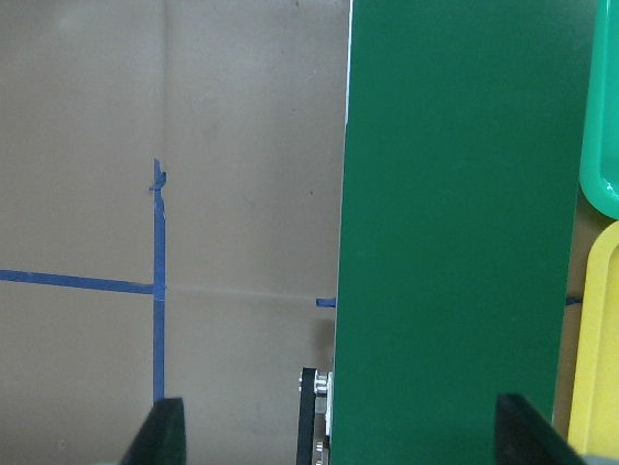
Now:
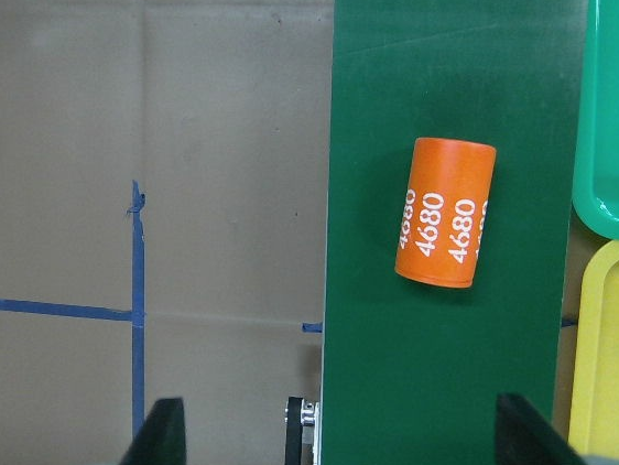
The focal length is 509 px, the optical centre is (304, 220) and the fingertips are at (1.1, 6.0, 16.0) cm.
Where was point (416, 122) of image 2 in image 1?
[430, 106]
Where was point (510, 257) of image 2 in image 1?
[517, 239]
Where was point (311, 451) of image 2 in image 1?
[324, 420]
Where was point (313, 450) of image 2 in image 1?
[326, 420]
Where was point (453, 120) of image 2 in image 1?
[465, 104]
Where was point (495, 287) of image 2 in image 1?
[501, 270]
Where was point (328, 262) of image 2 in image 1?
[341, 243]
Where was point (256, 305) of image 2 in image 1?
[272, 281]
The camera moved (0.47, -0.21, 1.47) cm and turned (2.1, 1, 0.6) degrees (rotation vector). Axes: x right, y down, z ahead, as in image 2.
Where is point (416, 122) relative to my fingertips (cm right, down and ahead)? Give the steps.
In image 1: (430, 106)
Lens distortion: small
With the camera's turn undone = (430, 106) rotated by (-2.1, -1, -0.6) degrees = (419, 125)
Parallax in x = 419 - 416 = 3 px, too small to triangulate
Depth ≈ 31.2 cm
Right of the camera = (x - centre x) * depth / focal length = (416 - 304) * 31.2 / 509 = 6.9 cm
Down from the camera = (y - centre y) * depth / focal length = (122 - 220) * 31.2 / 509 = -6.0 cm
From the fingertips = (right, down, depth) - fingertips = (6.9, -6.0, 31.2) - (1.1, 6.0, 16.0) = (5.8, -12.0, 15.2) cm
Between the fingers? no
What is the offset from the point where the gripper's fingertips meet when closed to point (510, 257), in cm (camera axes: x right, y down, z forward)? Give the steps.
In image 1: (517, 239)
Lens distortion: small
With the camera's turn undone = (517, 239) rotated by (-2.1, -1, -0.6) degrees = (507, 255)
Parallax in x = 507 - 510 = -3 px, too small to triangulate
Depth ≈ 31.6 cm
Right of the camera = (x - centre x) * depth / focal length = (510 - 304) * 31.6 / 509 = 12.8 cm
Down from the camera = (y - centre y) * depth / focal length = (257 - 220) * 31.6 / 509 = 2.3 cm
From the fingertips = (right, down, depth) - fingertips = (12.8, 2.3, 31.6) - (1.1, 6.0, 16.0) = (11.7, -3.7, 15.6) cm
Between the fingers? no
